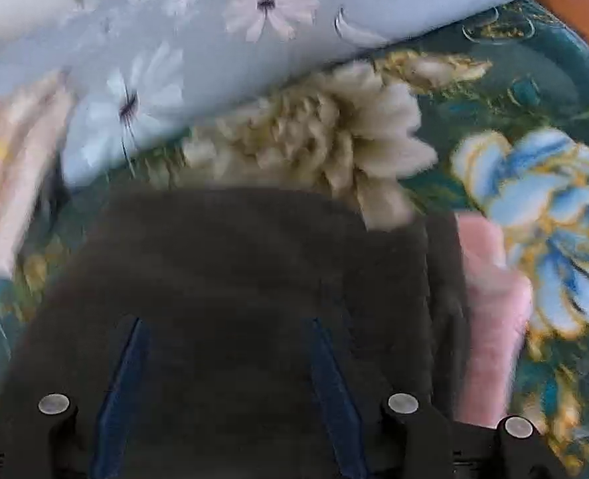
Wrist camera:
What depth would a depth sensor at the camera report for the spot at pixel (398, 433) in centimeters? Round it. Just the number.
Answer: 8
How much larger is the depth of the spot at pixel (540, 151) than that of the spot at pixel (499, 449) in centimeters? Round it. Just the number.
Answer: 22
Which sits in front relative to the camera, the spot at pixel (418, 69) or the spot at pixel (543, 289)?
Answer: spot at pixel (543, 289)
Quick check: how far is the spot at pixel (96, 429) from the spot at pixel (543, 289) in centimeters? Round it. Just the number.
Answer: 27
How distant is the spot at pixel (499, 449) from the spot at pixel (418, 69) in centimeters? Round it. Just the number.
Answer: 39
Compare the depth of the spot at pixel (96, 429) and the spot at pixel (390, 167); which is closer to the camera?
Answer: spot at pixel (96, 429)
